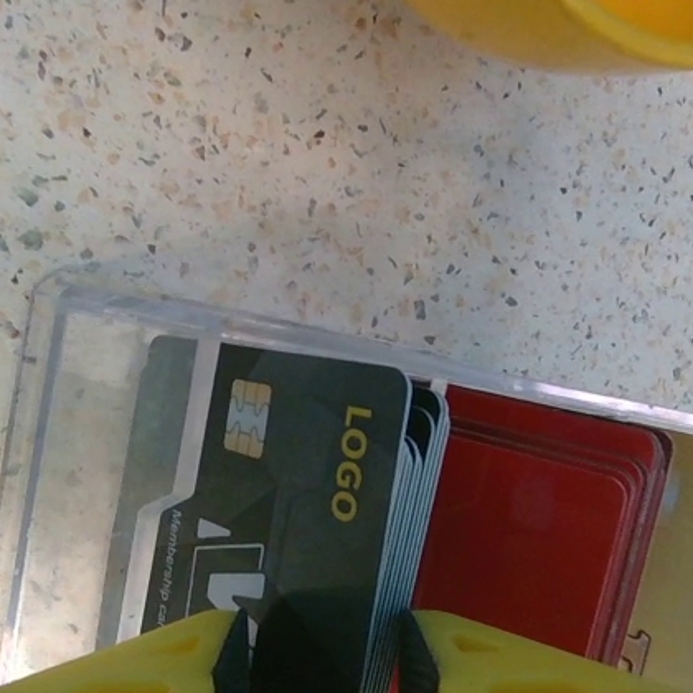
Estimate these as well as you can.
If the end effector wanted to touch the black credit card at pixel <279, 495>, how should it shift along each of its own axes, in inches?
left 0.3 in; up 0.8 in; forward 0.3 in
